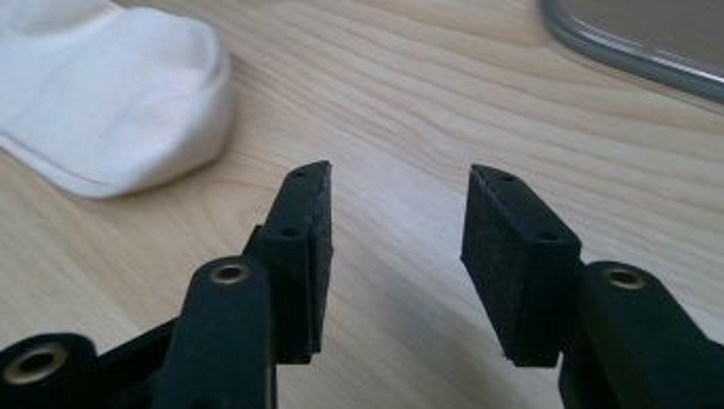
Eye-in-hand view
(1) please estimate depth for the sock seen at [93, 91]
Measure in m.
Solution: 0.186 meters.
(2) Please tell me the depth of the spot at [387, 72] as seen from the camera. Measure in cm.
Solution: 17.9 centimeters.
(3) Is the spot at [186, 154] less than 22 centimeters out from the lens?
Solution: Yes.
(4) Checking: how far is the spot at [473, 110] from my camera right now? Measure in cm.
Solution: 16.3 centimeters.
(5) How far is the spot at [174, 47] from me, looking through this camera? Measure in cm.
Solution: 18.2 centimeters.
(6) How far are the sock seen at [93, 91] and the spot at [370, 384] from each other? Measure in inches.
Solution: 6.3 inches.
